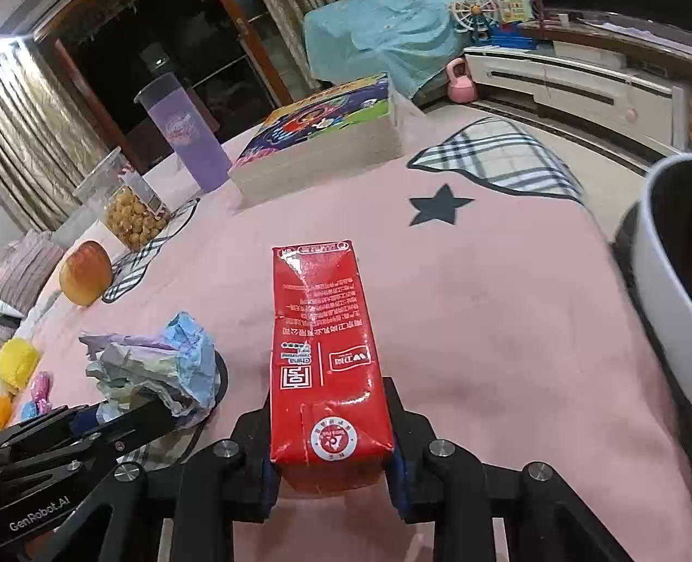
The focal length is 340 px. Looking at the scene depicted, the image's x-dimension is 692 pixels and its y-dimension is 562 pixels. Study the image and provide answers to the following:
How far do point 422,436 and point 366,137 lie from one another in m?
0.264

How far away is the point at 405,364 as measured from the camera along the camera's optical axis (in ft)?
0.479

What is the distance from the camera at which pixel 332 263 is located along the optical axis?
12.3 cm

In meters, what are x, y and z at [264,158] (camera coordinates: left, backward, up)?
(0.079, -0.311, 0.122)

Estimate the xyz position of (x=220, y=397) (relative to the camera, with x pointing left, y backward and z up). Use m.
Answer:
(0.071, -0.174, -0.066)

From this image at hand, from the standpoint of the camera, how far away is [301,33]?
1.938m

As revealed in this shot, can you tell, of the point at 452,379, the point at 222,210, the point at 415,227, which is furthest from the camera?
the point at 222,210

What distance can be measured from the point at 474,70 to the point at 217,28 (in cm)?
259.9

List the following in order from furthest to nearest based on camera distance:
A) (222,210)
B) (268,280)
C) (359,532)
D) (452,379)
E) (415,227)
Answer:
(222,210), (268,280), (415,227), (452,379), (359,532)

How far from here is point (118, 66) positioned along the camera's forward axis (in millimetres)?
2214

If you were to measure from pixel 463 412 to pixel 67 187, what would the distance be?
2.944 meters

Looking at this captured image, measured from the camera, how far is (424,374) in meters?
0.139

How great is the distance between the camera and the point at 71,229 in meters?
1.958

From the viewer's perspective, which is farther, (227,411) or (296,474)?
(227,411)

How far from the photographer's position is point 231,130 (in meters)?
3.339

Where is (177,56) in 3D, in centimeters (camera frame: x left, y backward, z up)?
(164.9, -250.5, 229.8)

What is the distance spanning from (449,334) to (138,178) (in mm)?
478

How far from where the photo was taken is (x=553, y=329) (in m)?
0.125

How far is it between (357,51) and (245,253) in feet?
5.903

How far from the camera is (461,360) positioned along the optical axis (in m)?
0.136

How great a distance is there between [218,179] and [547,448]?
490 millimetres

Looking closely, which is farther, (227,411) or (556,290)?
(227,411)

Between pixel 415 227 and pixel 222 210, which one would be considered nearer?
pixel 415 227
